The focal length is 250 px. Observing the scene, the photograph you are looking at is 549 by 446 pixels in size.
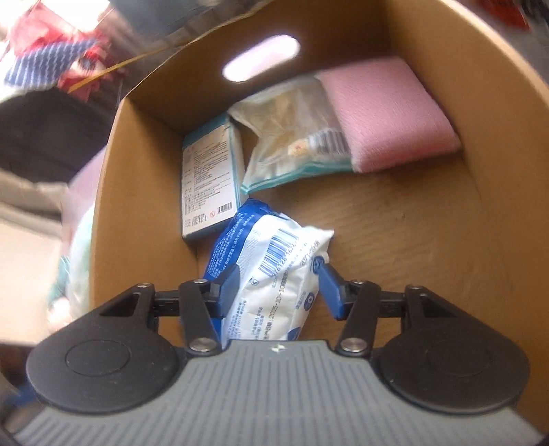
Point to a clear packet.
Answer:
(292, 137)

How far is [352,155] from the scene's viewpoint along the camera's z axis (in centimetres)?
16.9

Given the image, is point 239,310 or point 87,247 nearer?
point 239,310

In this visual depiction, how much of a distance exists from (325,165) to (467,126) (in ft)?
0.362

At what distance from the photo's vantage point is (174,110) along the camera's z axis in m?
0.243

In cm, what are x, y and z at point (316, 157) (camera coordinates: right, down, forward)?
(3.1, -4.3, 19.2)

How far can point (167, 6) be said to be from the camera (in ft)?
2.657

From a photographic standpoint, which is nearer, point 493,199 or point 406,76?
point 493,199

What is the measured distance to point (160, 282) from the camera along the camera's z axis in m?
0.188

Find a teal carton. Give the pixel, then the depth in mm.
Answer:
(209, 178), 241 mm

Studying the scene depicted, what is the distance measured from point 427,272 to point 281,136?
0.158 metres

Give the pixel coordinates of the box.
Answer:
(498, 172)

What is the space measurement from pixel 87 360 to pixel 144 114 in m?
0.250

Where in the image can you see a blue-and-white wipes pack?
(275, 261)

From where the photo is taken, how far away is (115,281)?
152 mm

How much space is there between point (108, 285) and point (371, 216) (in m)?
0.194

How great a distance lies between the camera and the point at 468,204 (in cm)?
14.4

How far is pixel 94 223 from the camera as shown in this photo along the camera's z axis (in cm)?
15.6

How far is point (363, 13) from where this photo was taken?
0.527ft

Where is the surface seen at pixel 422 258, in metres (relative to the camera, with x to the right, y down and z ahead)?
(0.099, 0.030, 0.152)

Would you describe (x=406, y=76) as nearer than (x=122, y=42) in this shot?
Yes
